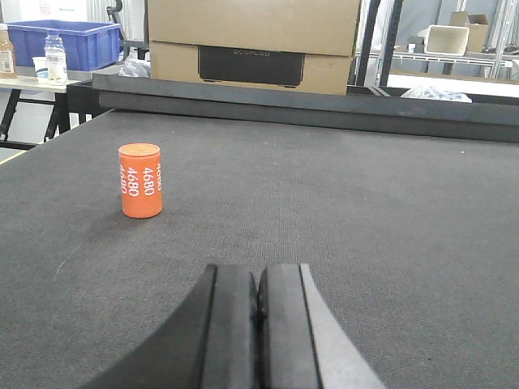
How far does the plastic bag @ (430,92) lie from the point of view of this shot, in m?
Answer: Roughly 1.600 meters.
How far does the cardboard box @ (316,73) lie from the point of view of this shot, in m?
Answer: Roughly 0.916 meters.
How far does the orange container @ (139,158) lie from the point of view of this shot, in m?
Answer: Roughly 0.441 meters.
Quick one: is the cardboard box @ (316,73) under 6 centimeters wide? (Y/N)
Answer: N
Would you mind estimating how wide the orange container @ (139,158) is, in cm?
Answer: 4.5 centimeters or so.
